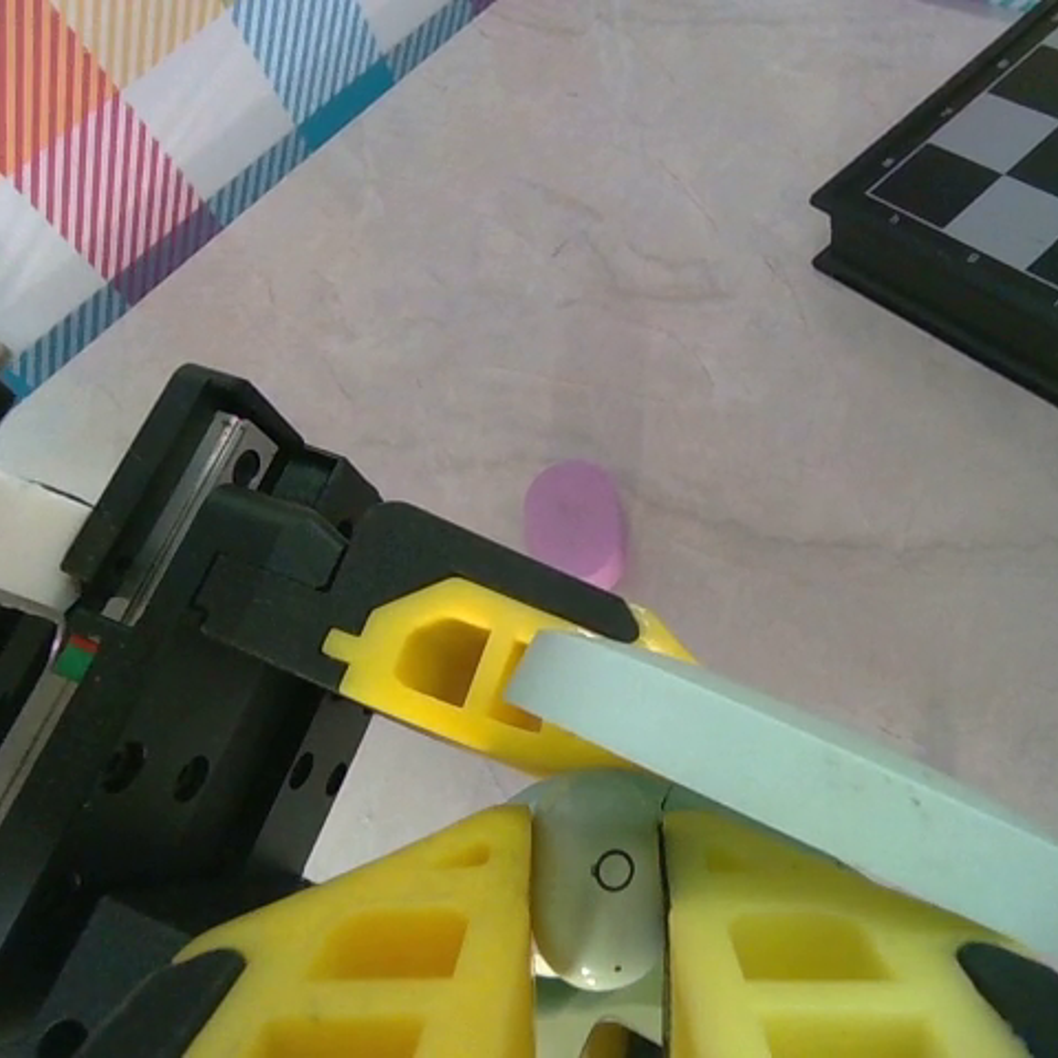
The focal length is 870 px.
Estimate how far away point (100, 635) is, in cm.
10.7
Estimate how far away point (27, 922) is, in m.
0.097
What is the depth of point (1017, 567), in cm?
33.2
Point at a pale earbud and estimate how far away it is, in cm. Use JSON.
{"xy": [600, 929], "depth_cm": 8.3}
